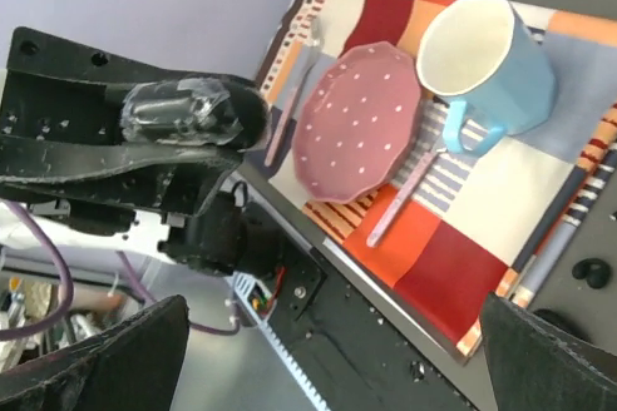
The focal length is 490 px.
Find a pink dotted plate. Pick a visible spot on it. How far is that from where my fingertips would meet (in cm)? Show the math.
Where the fingertips would meet: pixel (334, 305), depth ≈ 14.9 cm
Pink dotted plate: pixel (354, 118), depth ≈ 58.4 cm
Forward = object depth - fingertip depth = 58.4 - 14.9 = 43.5 cm
Right of the fingertips ≈ 1.2 cm
Down from the fingertips ≈ -16.3 cm
Distance = sqrt(forward^2 + right^2 + down^2) = sqrt(43.5^2 + 1.2^2 + (-16.3)^2) = 46.5 cm
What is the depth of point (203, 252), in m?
0.518
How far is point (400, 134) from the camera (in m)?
0.527
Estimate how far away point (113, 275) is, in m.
0.859
